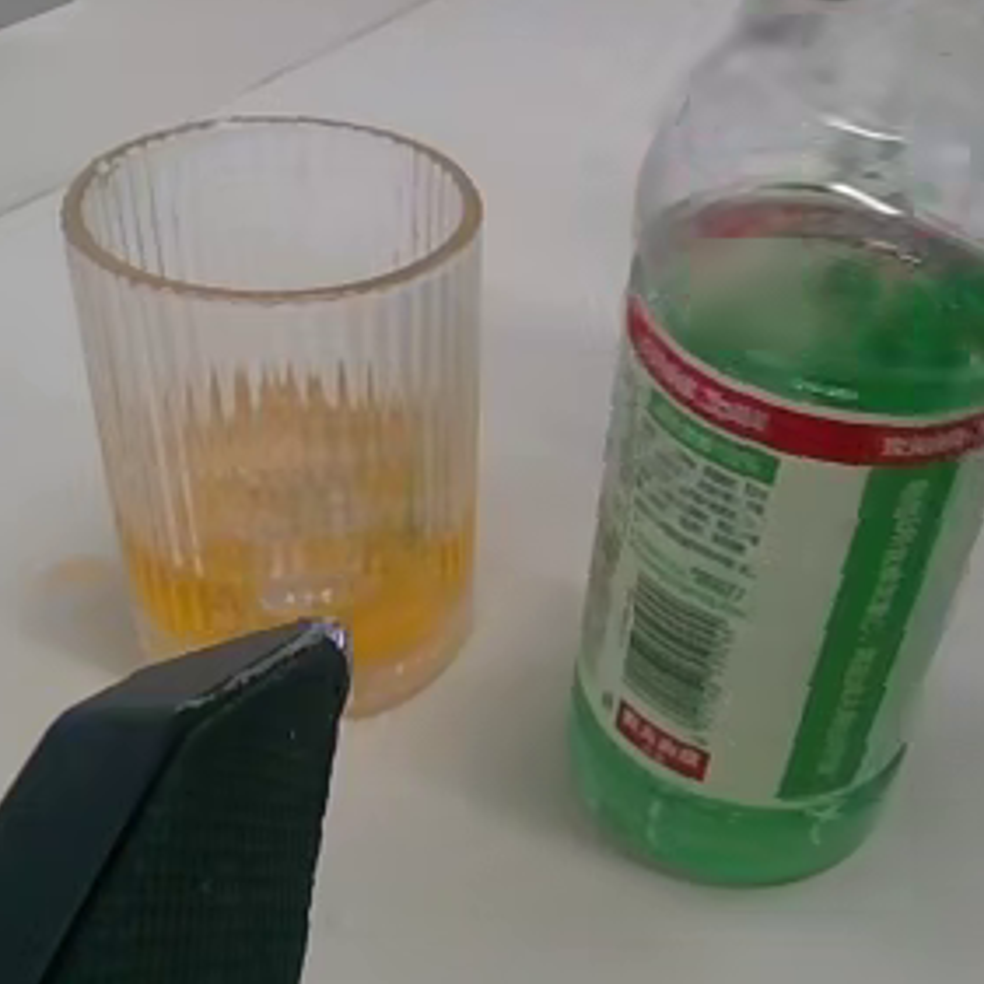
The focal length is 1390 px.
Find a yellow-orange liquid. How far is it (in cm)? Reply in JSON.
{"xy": [376, 555], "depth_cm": 25.5}
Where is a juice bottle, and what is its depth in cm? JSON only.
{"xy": [856, 204], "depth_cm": 17.7}
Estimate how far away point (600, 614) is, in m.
0.236
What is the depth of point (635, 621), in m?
0.223
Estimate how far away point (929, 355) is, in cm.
18.6
